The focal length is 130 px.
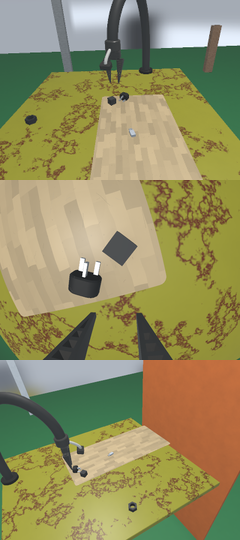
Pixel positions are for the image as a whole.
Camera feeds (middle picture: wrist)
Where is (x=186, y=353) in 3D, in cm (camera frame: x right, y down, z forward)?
(14.4, 18.3, 22.3)

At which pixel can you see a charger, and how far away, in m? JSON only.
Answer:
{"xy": [85, 281], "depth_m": 0.154}

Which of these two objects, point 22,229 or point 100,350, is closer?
point 22,229

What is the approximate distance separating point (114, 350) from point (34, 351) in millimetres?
232

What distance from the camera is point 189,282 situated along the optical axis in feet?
0.598

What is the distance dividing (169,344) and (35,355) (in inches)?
13.77

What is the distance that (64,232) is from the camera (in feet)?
0.573

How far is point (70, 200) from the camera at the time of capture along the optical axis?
0.163 m

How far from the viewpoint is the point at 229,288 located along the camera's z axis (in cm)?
18.0

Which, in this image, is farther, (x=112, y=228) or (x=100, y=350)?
(x=100, y=350)

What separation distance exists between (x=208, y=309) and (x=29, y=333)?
0.386m

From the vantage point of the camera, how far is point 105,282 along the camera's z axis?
190 millimetres

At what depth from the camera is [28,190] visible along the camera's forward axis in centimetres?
15.9

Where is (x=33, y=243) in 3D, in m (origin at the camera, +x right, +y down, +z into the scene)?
(-0.142, -0.044, 0.181)

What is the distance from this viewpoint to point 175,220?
16.2 cm

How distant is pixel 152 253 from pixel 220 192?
6.22 inches

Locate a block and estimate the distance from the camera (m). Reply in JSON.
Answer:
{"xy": [119, 248], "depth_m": 0.147}

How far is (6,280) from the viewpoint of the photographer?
20.4 centimetres
